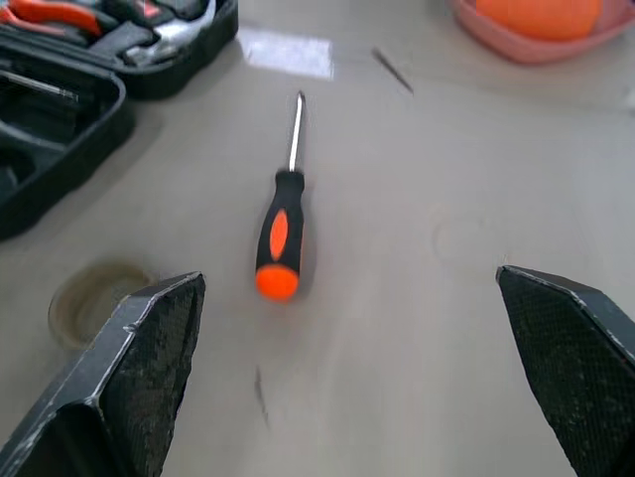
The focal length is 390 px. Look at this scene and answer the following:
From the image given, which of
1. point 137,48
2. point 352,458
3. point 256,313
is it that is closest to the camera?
point 352,458

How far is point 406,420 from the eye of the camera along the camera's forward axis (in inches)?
6.47

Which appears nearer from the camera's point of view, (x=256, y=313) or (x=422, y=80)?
(x=256, y=313)

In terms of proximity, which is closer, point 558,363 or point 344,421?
point 558,363

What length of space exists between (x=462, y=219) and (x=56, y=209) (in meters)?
0.234

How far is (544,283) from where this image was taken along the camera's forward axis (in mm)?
82

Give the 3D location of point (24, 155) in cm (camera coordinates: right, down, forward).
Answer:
(-16.7, -4.8, 22.6)

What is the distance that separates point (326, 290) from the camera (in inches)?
7.87

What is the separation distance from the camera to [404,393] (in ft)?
0.560

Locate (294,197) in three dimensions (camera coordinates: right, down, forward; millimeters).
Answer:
(-11, -23, 229)

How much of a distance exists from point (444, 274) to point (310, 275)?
70mm

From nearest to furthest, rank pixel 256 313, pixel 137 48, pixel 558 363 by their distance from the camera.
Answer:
pixel 558 363 → pixel 256 313 → pixel 137 48

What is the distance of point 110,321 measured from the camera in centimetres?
6.9

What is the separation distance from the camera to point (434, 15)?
348 millimetres

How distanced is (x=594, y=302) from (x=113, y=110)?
0.859ft

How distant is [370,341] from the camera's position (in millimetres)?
186

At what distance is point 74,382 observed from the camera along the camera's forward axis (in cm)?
5.8

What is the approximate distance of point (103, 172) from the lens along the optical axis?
0.786ft

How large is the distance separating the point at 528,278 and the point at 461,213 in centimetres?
14.8

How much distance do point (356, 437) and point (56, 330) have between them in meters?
0.145

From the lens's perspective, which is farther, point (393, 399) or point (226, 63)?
point (226, 63)

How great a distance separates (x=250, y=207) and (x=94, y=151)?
0.102 meters

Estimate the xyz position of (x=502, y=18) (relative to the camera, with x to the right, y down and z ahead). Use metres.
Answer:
(0.152, -0.175, 0.312)
